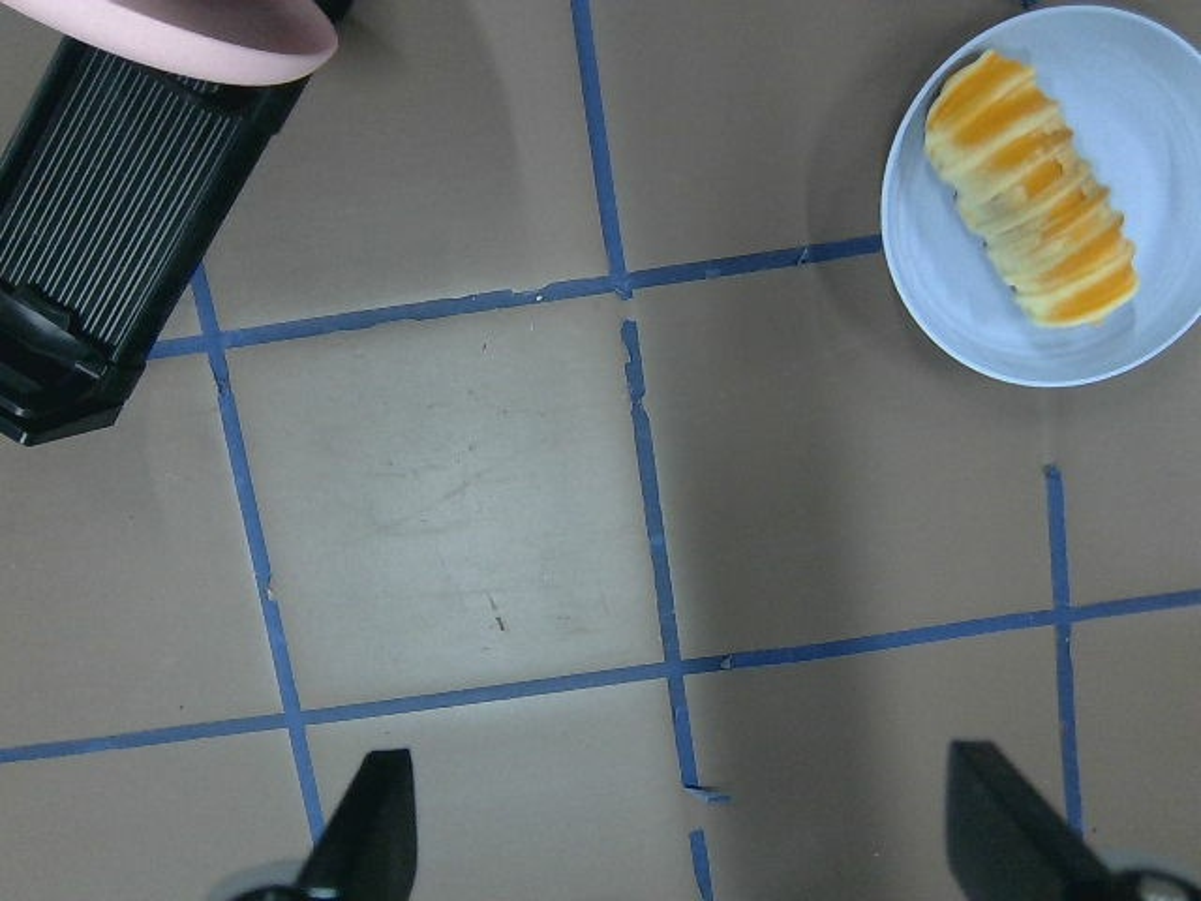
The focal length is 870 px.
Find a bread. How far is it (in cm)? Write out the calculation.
Location: (1033, 198)
Edges: (957, 72), (1102, 318)
Apparent span = sqrt((1102 - 957)^2 + (318 - 72)^2) = 286 px
True span: about 15.0 cm
Distance from the camera = focal length * true span / apparent span = 870 * 15.0 / 286 = 45.6 cm
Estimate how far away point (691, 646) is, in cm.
54.0
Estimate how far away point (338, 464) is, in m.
0.52
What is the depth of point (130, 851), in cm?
56.6
